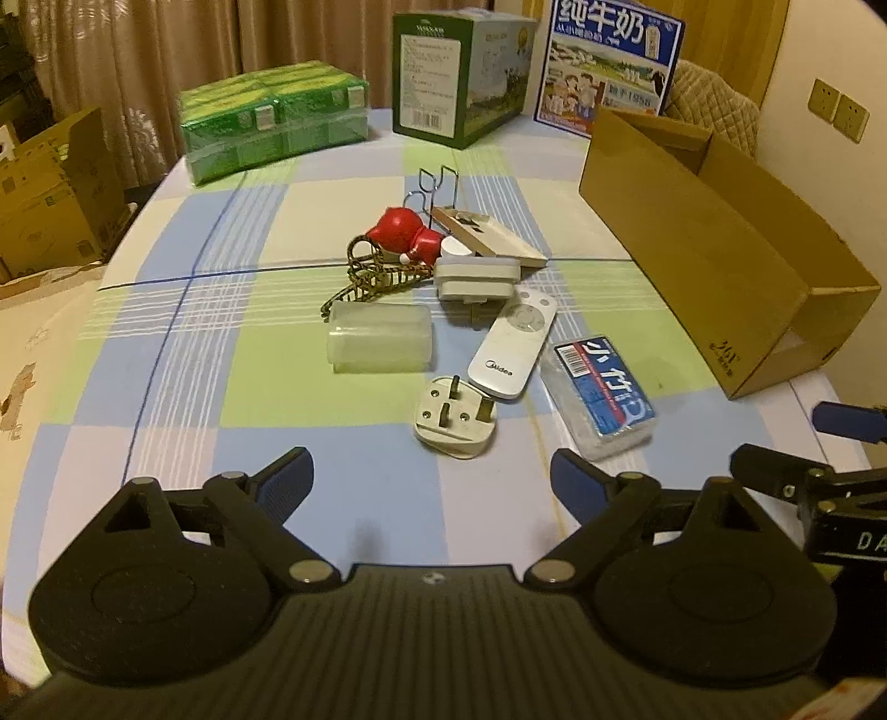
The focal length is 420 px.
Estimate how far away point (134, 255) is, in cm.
37.3
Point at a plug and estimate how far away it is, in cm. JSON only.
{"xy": [456, 424], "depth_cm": 25.0}
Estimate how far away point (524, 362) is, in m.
0.292
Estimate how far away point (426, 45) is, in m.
0.448
